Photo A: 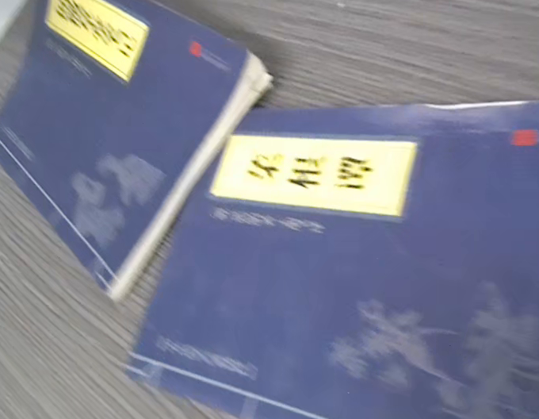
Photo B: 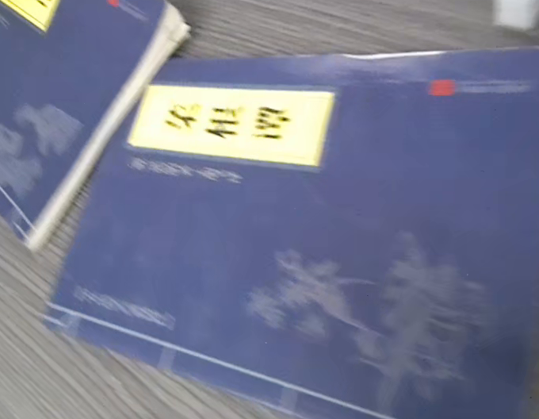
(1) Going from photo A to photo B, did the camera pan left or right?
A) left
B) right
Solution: B
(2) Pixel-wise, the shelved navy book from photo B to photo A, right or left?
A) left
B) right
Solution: B
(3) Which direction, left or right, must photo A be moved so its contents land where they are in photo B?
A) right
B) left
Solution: B
